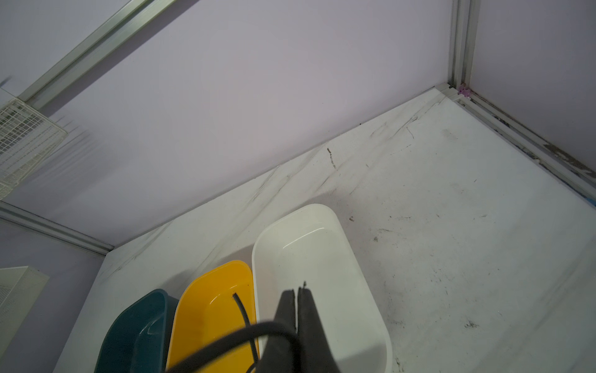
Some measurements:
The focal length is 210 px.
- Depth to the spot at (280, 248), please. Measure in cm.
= 41.2
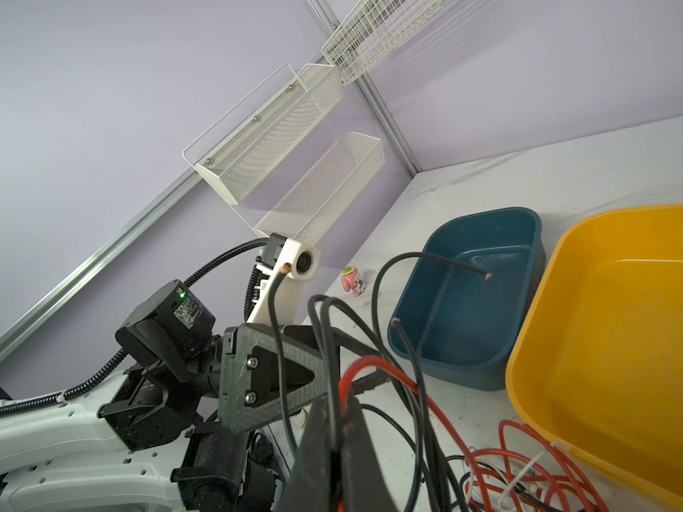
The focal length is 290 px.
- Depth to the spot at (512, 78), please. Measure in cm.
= 55.1
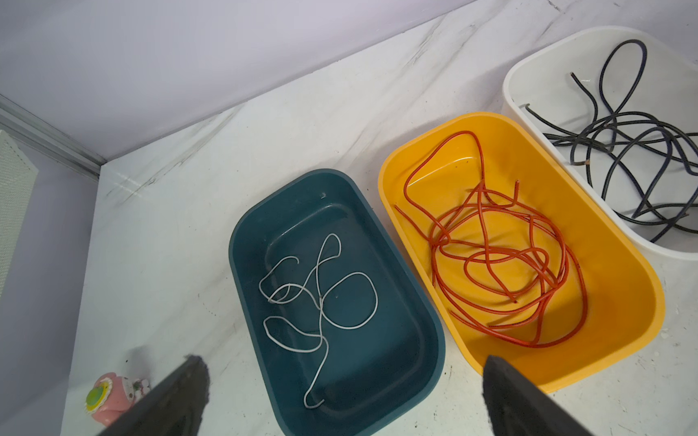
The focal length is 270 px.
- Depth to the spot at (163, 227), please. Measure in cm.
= 43.4
